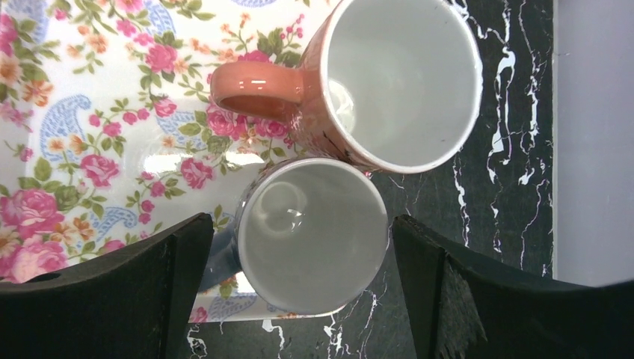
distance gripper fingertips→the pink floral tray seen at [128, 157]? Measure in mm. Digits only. 118
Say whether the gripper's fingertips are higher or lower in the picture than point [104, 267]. higher
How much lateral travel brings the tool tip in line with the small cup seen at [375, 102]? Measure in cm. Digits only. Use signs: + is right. +4.7
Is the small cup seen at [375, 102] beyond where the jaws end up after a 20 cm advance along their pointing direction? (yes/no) no
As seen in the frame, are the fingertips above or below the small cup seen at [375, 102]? below
